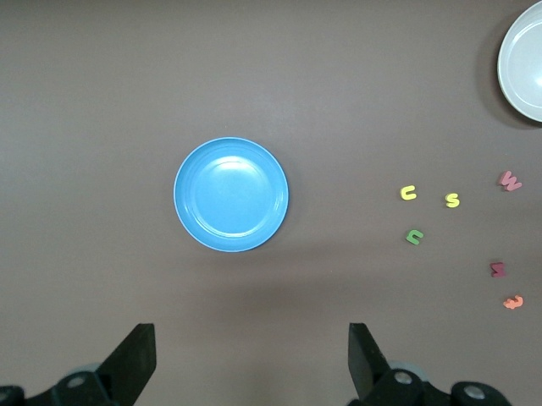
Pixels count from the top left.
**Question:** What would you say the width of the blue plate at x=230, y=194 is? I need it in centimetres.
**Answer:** Edge to edge, the blue plate at x=230, y=194 spans 19.9 centimetres.

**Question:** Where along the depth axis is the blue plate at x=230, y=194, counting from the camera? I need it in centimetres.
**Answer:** The depth of the blue plate at x=230, y=194 is 58.0 centimetres.

